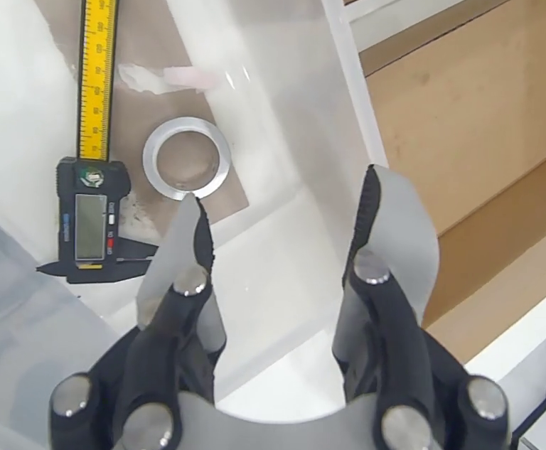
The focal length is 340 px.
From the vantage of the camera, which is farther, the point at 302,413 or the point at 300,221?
the point at 302,413

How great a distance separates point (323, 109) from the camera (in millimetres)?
157

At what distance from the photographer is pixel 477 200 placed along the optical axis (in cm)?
33.9

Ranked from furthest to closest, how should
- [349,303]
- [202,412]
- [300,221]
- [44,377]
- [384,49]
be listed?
[300,221]
[384,49]
[44,377]
[349,303]
[202,412]

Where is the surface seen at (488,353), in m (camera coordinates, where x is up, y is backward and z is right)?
(-0.200, -0.520, 0.333)

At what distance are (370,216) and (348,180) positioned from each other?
0.080 meters

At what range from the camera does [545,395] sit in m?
3.527

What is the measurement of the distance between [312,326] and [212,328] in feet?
0.308

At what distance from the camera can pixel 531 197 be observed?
0.334m

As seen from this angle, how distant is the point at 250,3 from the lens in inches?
6.30

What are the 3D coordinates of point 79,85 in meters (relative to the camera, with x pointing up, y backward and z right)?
(0.068, -0.163, -0.095)

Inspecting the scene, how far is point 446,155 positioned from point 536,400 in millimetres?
4523

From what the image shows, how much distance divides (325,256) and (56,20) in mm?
237

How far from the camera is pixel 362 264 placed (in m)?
0.089

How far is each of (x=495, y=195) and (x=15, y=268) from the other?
1.358ft

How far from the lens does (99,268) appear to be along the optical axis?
0.206 m

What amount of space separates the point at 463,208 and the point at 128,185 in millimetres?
309

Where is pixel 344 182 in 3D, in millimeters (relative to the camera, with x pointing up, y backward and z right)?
(23, -184, 39)

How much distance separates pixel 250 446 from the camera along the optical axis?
0.192 feet

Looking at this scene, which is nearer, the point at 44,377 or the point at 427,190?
the point at 44,377

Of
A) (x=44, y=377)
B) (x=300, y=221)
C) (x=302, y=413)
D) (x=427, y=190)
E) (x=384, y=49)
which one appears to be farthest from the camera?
(x=302, y=413)

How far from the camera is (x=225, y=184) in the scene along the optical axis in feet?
0.743

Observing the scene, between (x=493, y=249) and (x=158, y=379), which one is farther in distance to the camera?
(x=493, y=249)
